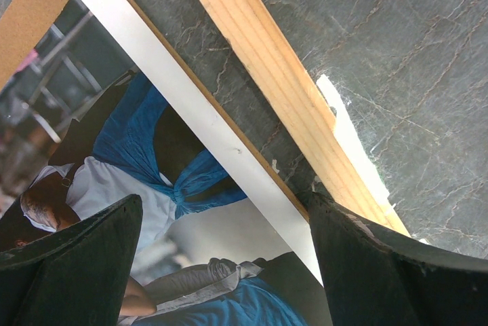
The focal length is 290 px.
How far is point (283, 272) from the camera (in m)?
0.164
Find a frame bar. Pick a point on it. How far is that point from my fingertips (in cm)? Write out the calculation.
Where the fingertips would meet: pixel (223, 200), depth ≈ 14.9 cm
Frame bar: pixel (275, 89), depth ≈ 11.8 cm
Forward = object depth − fingertip depth = 11.8 − 14.9 = -3.1 cm
Right of the fingertips ≈ 2.1 cm
Down from the fingertips ≈ -4.9 cm
Distance = √(forward² + right² + down²) = √((-3.1)² + 2.1² + (-4.9)²) = 6.2 cm
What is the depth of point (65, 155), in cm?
16.1
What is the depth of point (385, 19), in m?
0.120
